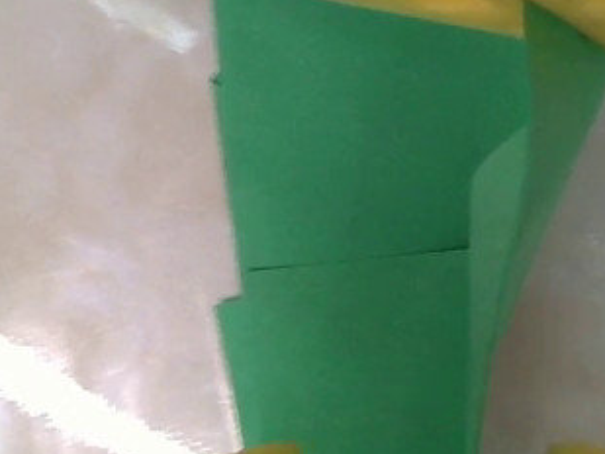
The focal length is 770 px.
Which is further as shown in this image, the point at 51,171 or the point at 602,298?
the point at 51,171

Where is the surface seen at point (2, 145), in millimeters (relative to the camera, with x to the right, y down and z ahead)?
(-49, -14, 135)

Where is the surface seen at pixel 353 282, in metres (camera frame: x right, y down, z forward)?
(0.008, 0.009, 0.122)

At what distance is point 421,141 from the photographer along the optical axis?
11.8 cm

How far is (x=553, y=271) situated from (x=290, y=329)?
4.2cm

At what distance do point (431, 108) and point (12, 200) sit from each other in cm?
7.1

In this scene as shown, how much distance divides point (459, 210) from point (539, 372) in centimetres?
2.8

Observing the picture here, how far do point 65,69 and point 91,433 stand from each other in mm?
60

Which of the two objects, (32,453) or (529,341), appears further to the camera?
(32,453)

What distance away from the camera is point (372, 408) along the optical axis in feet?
0.401

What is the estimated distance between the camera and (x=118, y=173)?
0.430ft

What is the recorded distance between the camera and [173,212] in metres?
0.129

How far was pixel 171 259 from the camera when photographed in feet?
0.426

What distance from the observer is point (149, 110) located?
12.9 cm

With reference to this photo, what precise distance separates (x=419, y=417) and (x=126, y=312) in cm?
5.1

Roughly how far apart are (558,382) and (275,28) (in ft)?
0.233

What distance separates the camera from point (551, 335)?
0.115 metres

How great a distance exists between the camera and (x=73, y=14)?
0.131 m

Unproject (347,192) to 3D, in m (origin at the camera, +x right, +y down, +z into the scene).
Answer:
(0.007, -0.005, 0.121)

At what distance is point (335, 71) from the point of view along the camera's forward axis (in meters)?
0.121

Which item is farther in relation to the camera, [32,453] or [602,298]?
[32,453]
